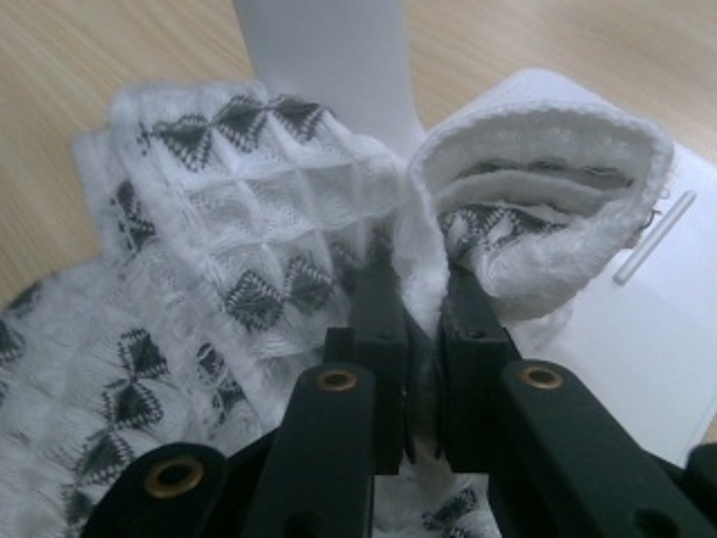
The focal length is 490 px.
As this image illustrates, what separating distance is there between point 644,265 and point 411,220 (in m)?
0.098

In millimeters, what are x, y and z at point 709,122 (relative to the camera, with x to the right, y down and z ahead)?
(162, -68, 220)

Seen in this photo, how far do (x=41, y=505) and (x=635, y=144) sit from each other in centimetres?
14.3

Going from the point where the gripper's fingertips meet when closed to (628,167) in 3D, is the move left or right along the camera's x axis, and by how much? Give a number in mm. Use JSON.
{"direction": "right", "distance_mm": 37}

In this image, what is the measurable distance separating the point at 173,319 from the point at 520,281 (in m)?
0.068

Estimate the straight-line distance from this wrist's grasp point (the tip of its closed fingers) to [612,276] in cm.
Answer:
7.5

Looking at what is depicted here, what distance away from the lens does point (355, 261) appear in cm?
10.0

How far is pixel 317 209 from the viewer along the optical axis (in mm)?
97

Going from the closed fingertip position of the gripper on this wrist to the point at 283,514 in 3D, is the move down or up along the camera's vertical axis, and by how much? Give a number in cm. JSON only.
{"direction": "down", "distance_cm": 1.7}

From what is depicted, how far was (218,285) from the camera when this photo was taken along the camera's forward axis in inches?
3.65

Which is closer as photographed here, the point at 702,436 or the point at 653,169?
the point at 653,169

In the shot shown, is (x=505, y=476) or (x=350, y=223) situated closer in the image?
(x=505, y=476)

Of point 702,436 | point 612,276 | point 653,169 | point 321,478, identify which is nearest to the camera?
point 321,478

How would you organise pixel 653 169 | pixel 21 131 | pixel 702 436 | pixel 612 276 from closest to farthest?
pixel 653 169, pixel 702 436, pixel 612 276, pixel 21 131

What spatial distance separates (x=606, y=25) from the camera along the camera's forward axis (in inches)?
10.56

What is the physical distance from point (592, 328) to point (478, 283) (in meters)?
0.064

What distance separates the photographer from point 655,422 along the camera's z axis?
12.3 centimetres

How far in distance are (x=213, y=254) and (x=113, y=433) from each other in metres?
0.046

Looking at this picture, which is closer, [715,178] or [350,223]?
[350,223]

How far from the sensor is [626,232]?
83mm

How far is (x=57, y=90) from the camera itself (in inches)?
8.28

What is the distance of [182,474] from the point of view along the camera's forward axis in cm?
5.6

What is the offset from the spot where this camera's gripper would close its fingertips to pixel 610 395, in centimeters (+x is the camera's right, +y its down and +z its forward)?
(5.5, 2.7, 1.4)

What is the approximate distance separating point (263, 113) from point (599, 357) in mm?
107

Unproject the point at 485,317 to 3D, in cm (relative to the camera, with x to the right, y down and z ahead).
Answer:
(2.1, 0.8, 7.9)

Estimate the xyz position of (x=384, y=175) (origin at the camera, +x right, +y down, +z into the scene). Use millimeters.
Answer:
(5, -18, 97)

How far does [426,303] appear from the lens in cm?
8.7
